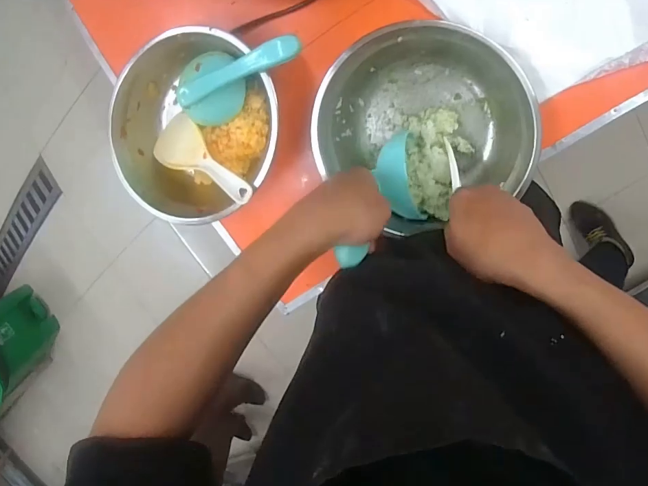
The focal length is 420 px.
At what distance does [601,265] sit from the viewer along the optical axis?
108.4 cm

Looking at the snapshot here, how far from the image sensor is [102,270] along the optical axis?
1.662 m

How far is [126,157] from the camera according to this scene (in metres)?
0.525

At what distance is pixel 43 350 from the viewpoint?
1913mm

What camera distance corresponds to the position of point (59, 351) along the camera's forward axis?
1933mm

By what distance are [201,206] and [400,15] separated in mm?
341

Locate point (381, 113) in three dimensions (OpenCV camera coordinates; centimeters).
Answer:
(6.5, -15.5, 48.3)

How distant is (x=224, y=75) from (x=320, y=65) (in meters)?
0.115

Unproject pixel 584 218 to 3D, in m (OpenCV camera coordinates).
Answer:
(0.811, -0.093, 1.144)

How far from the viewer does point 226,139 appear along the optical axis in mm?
520

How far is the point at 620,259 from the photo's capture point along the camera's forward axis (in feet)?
3.570

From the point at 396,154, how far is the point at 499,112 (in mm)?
134

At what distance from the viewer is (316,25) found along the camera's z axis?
1.517 ft

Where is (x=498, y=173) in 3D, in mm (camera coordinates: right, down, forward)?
(194, -82, 443)

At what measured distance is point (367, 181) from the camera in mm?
359
